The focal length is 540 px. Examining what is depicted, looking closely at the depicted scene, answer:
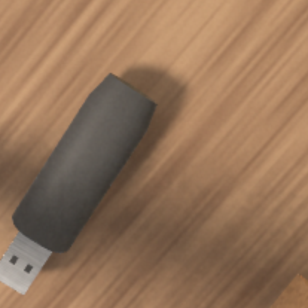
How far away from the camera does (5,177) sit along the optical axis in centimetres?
11.9

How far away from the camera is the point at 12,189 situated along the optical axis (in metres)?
0.119

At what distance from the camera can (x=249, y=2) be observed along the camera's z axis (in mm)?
114

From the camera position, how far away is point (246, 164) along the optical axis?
121 mm

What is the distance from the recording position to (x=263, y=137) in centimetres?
12.0

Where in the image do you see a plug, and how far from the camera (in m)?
(75, 177), 0.107 m
